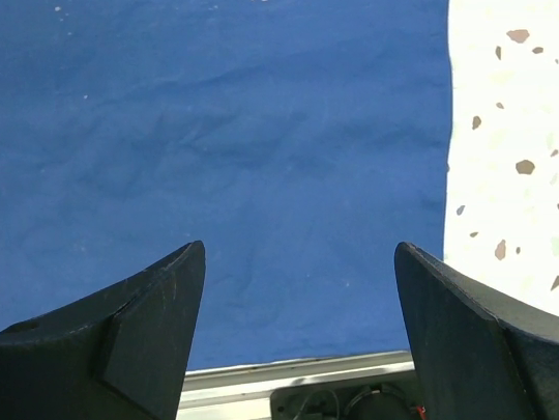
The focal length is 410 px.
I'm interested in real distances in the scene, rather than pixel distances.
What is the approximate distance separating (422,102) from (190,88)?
187 mm

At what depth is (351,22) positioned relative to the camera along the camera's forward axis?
1.029 ft

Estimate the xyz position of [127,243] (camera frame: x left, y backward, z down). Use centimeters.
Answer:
(12.6, -34.6, 2.7)

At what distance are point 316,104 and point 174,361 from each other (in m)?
0.25

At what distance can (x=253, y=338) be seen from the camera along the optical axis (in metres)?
0.37

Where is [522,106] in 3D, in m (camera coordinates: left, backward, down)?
(-0.215, -0.344, -0.091)

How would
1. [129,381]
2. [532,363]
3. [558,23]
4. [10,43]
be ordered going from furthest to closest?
1. [558,23]
2. [10,43]
3. [129,381]
4. [532,363]

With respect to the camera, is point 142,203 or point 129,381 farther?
point 142,203

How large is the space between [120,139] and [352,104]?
18.5 centimetres

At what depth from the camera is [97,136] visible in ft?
1.06

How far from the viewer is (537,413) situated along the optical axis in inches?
2.37

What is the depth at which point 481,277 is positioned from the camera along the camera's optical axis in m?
0.38

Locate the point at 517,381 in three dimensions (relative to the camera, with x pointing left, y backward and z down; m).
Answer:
(-0.039, -0.064, 0.028)

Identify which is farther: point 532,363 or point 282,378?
point 282,378

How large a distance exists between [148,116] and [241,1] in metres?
0.11

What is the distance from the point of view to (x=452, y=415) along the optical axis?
9.3cm

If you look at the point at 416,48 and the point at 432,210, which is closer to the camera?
the point at 416,48

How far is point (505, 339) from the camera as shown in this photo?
2.69 inches

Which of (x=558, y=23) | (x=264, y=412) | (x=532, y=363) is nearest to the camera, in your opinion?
(x=532, y=363)

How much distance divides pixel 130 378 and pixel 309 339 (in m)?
0.30

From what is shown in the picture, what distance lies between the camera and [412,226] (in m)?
0.35

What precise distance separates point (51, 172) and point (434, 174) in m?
0.31

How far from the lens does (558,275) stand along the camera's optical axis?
0.38 m
